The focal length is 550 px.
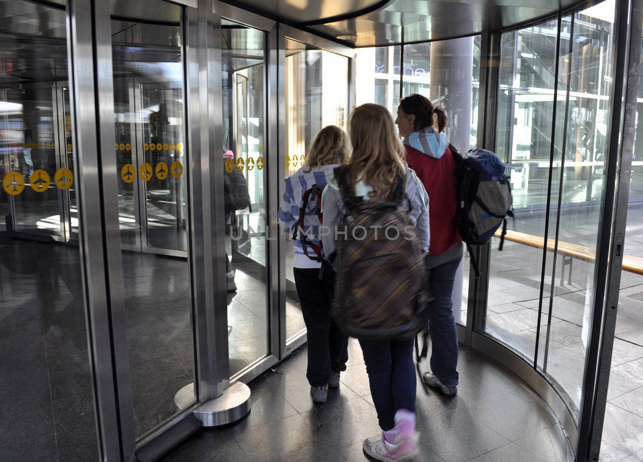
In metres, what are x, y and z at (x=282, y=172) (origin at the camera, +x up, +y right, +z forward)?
(0.41, -0.27, 3.82)

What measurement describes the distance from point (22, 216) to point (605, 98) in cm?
272

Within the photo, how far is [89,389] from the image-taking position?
2.59 m

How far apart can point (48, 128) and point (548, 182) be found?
9.33 ft

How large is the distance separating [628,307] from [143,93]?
5524mm

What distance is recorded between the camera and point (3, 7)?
6.70 feet

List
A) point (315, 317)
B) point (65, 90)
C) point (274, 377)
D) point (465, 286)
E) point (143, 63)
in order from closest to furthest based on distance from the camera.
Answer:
1. point (65, 90)
2. point (143, 63)
3. point (315, 317)
4. point (274, 377)
5. point (465, 286)

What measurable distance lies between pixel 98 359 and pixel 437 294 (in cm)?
205

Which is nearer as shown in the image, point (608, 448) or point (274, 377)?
point (608, 448)

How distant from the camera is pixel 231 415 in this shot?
10.4 feet

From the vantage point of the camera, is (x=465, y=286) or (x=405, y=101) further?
(x=465, y=286)

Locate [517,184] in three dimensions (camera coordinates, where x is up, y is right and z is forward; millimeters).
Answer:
(330, 1381, 3883)

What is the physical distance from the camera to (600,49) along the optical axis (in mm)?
2825

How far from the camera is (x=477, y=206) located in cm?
338

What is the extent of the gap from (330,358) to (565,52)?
7.75 feet

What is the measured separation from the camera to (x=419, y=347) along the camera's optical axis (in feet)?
14.6

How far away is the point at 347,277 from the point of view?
2.37 meters

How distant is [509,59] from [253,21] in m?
1.86

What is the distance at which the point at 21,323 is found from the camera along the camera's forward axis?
7.19 ft

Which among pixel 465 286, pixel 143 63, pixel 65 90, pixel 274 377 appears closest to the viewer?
pixel 65 90

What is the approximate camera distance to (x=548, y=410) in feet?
11.0

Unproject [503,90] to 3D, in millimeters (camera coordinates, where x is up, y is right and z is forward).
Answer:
(1031, 1335, 4036)

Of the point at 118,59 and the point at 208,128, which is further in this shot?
the point at 208,128
